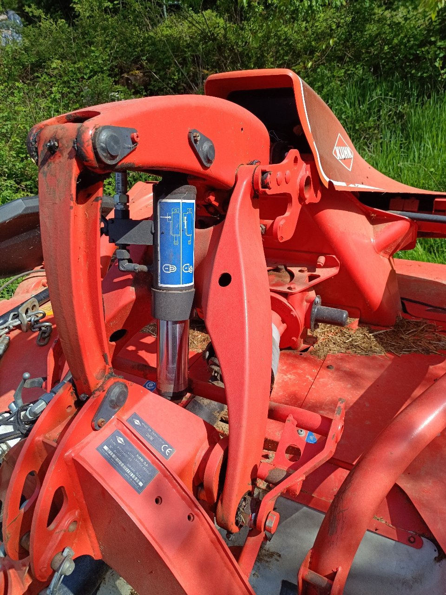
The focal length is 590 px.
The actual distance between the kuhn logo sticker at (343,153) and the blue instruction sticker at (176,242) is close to 80.5 centimetres.
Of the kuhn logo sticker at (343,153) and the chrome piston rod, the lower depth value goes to the chrome piston rod.
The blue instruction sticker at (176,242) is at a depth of 104.7 centimetres.
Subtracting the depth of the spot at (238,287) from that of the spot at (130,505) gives -14.5 centimetres.
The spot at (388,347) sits 185.3 centimetres from the camera.
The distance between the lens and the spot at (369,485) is 105.0 centimetres.
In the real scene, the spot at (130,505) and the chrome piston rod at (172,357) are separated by 29.5 centimetres, point to point.
